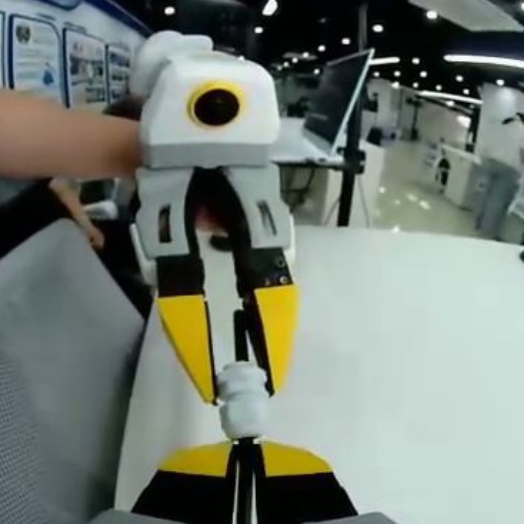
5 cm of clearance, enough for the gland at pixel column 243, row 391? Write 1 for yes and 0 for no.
1
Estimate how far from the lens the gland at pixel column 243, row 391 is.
About 11.9 cm from the camera.
